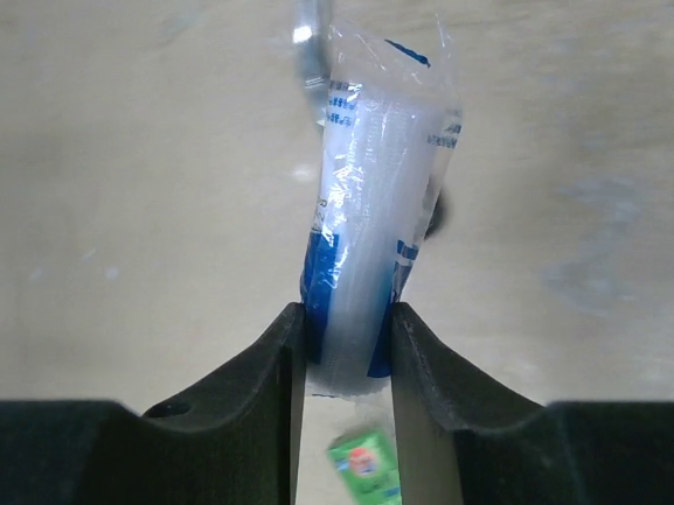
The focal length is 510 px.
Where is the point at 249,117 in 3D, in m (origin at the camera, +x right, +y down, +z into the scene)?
(-0.046, -0.071, 0.268)

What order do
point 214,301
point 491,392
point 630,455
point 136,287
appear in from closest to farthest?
point 630,455, point 491,392, point 214,301, point 136,287

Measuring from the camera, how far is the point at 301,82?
0.829ft

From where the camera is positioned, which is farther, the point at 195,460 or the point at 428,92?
the point at 428,92

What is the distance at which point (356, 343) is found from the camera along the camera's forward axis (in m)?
0.131

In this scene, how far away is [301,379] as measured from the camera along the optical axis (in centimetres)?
12.4

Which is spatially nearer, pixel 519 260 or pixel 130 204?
pixel 519 260

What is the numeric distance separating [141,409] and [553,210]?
0.276 meters

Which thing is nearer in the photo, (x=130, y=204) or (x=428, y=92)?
(x=428, y=92)

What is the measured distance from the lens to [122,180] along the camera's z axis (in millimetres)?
310

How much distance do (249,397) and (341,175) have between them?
0.060 meters

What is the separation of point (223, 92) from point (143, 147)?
64mm

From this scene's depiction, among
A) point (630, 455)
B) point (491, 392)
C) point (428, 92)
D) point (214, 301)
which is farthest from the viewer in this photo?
point (214, 301)

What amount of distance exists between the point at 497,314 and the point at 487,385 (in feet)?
0.498

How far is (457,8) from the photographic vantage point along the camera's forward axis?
21.9 centimetres

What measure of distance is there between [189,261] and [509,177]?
0.183m

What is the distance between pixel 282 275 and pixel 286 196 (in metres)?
0.042

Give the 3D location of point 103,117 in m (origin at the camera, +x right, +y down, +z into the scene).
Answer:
(-0.140, -0.081, 0.309)

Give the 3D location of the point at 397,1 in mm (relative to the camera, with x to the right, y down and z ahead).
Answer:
(27, -113, 228)

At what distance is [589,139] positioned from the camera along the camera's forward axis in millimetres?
204

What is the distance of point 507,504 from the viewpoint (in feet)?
0.151

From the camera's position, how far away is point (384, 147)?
0.117 metres

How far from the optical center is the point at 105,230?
1.053 feet
